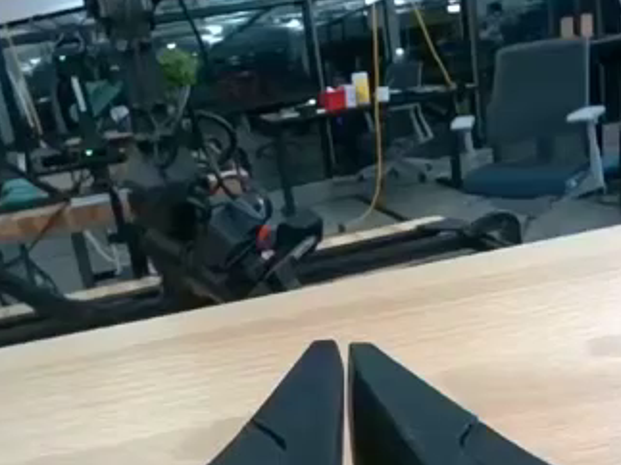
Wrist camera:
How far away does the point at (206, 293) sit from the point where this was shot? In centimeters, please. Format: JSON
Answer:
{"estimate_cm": 57.5}
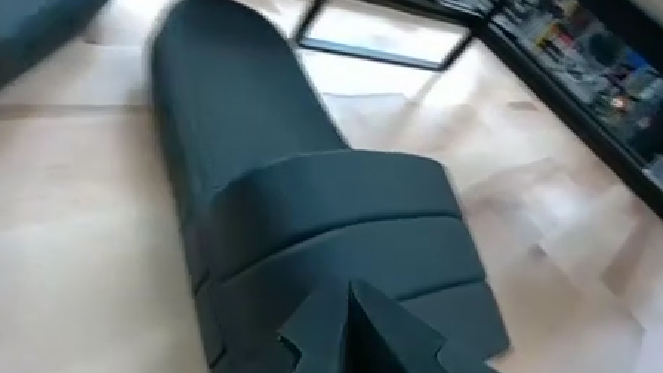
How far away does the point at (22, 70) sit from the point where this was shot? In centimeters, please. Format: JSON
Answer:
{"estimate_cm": 17.0}
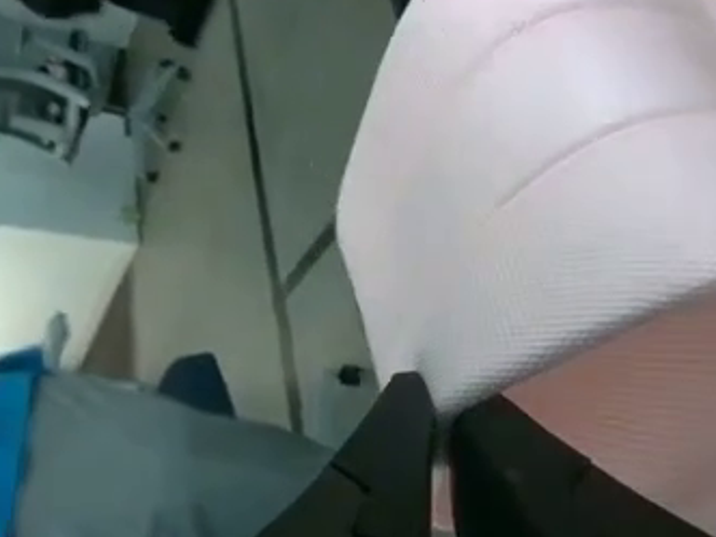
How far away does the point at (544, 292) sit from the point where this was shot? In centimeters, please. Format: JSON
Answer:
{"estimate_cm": 9.1}
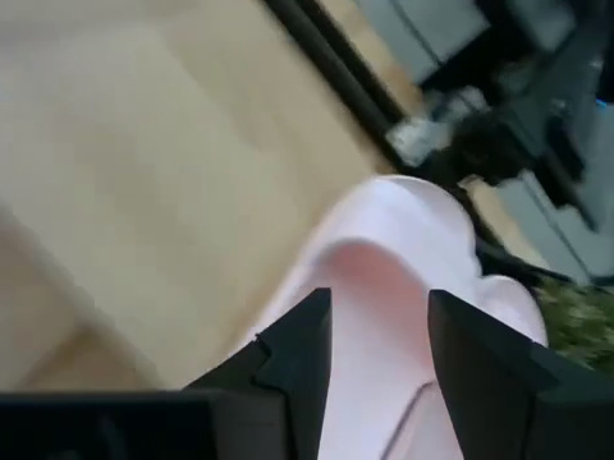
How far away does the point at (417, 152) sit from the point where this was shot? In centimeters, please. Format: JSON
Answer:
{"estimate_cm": 55.7}
